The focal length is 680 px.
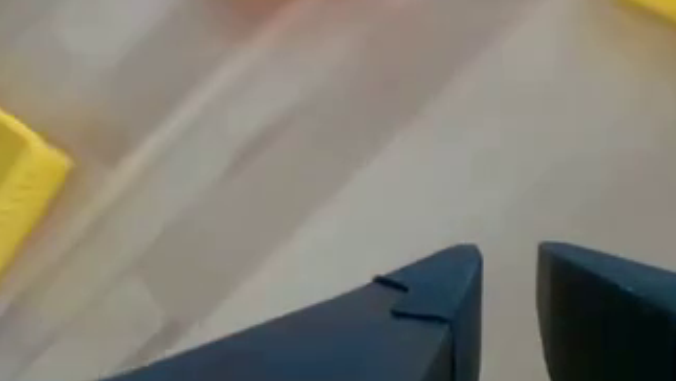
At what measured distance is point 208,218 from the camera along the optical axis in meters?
0.369

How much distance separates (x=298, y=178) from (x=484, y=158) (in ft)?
0.322

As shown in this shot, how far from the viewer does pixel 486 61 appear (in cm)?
35.0

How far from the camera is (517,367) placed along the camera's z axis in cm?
33.6

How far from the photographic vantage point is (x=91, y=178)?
0.382 m

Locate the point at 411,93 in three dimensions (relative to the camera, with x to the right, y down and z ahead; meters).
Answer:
(0.040, -0.052, 0.356)

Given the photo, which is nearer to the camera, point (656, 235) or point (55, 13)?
point (656, 235)

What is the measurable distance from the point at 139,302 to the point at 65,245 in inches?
1.97

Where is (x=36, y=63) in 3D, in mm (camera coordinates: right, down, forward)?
(-162, -70, 392)

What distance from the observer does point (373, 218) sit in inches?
13.95

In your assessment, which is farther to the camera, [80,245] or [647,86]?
[80,245]

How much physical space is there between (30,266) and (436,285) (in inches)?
13.85

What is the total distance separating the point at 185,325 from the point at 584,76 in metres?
0.245

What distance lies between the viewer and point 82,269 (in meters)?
0.379

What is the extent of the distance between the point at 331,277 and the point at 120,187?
12.3cm

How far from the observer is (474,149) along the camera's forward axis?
0.348 metres

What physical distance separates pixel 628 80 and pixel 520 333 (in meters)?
0.143

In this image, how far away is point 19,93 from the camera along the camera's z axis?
0.392m

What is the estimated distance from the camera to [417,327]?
6.3 centimetres

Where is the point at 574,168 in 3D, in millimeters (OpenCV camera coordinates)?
(123, -11, 338)
